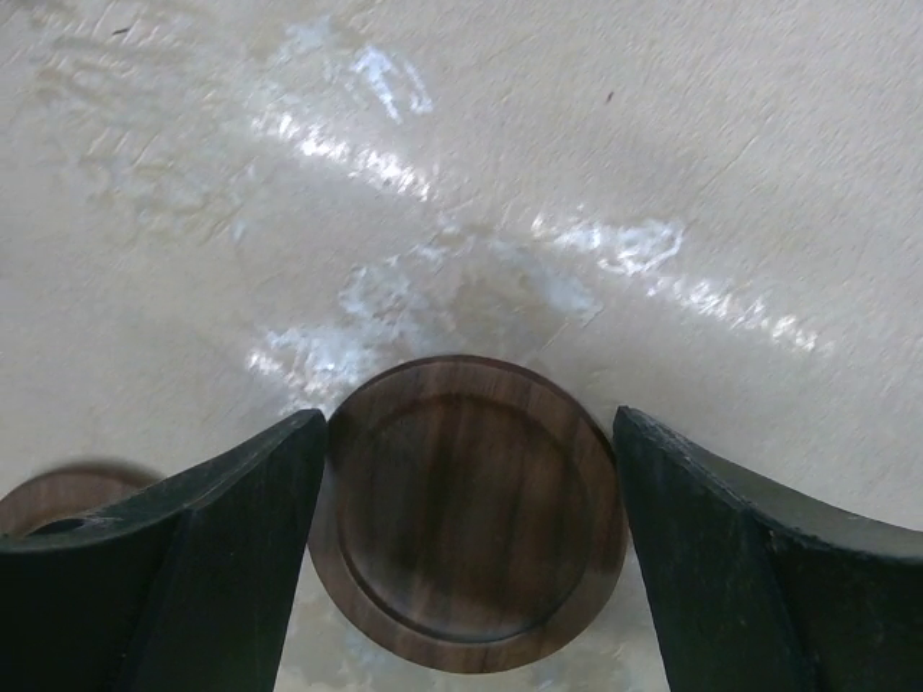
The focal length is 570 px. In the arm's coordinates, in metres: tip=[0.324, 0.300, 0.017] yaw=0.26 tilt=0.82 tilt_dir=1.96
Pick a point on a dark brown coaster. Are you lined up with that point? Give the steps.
Dark brown coaster: at (469, 534)
Spot straight below the gripper: (469, 421)
Gap right in the image ≈ 0.000 m
Gap up in the image ≈ -0.032 m
Image right, in the arm's axes = (cos(yaw), sin(yaw)) = (cos(0.26), sin(0.26)) = (0.966, 0.257)
Image up, in the arm's axes = (-sin(yaw), cos(yaw)) = (-0.257, 0.966)
Move = gap right × image right + gap up × image up = 0.000 × (0.966, 0.257) + (-0.032) × (-0.257, 0.966) = (0.008, -0.031) m
Goal = tip + move = (0.324, 0.300) + (0.008, -0.031) = (0.332, 0.269) m
Length of the move = √(0.008² + (-0.031)²) = 0.032 m
Lined up (within 0.02 m)? 0.032 ≥ 0.02, so no
